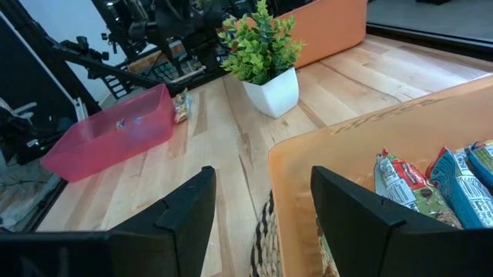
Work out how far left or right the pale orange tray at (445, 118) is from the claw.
0.162 metres to the right.
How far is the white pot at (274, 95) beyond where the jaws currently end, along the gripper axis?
0.286 metres.
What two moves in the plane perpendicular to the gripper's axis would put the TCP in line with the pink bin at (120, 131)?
0.246 metres to the left, 0.103 metres down.
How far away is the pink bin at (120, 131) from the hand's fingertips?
0.437 metres.
